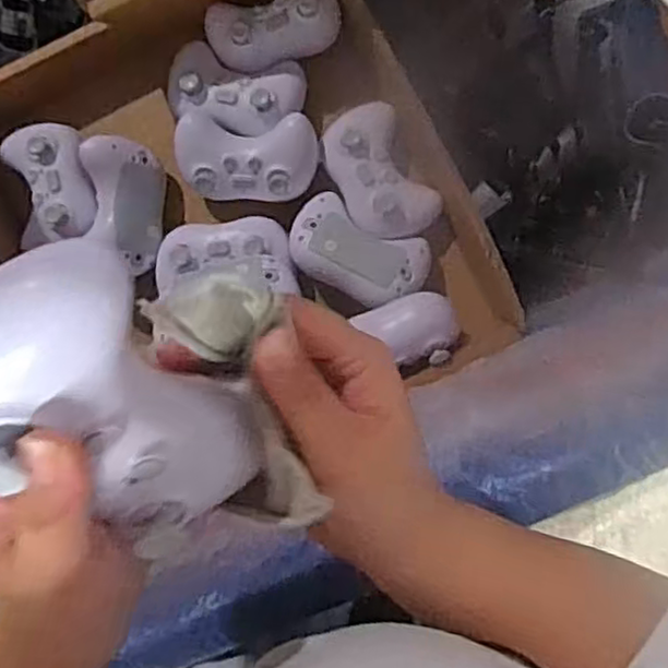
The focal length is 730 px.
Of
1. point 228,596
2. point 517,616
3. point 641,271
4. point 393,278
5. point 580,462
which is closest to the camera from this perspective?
point 517,616

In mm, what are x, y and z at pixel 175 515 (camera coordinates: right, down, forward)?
(-50, 57, 240)

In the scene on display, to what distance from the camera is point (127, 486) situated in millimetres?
223

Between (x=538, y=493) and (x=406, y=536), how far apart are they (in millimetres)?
101

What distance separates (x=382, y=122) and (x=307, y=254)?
4.91 inches

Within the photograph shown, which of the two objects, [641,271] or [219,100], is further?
[641,271]

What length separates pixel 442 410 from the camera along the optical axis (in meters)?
0.40

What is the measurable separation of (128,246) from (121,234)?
1.1 cm

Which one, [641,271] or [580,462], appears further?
[641,271]

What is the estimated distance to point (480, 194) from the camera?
602 mm

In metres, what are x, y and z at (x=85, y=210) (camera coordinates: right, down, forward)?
(-0.204, -0.102, 0.598)

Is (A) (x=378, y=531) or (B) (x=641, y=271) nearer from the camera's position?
(A) (x=378, y=531)

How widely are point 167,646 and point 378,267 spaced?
0.29 m

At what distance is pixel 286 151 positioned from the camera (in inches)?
22.50

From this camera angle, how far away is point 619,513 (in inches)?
28.07

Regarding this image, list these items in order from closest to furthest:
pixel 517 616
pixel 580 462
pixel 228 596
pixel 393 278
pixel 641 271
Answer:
pixel 517 616 < pixel 580 462 < pixel 228 596 < pixel 393 278 < pixel 641 271

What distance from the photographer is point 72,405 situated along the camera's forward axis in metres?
0.20

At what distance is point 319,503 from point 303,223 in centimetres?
36.3

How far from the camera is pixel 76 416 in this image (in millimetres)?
198

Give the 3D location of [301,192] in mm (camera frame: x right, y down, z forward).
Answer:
(-26, -116, 587)

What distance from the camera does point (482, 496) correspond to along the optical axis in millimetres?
349

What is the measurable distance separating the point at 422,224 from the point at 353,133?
91 millimetres

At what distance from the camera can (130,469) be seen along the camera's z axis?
0.22 metres
